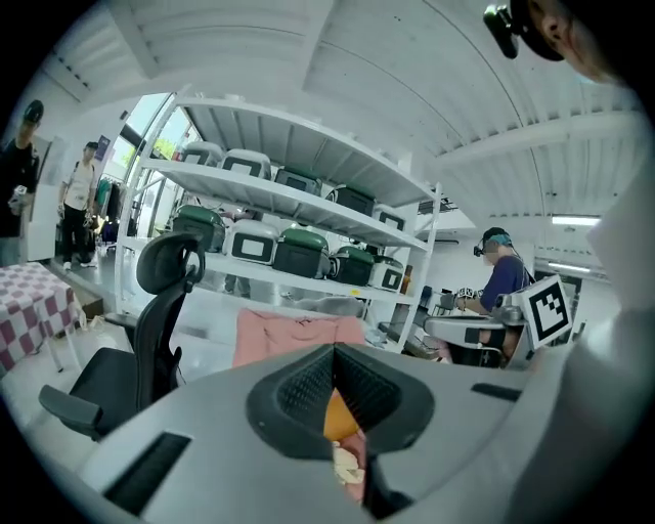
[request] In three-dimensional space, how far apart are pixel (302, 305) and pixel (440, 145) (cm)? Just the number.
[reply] 249.1
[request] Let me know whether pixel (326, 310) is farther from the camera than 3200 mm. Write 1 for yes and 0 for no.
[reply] 0
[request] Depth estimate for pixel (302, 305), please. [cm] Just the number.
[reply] 147.7
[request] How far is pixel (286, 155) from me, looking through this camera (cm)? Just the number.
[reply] 100.2
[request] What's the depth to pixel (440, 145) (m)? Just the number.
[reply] 1.380
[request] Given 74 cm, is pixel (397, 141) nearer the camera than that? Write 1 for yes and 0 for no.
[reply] 0
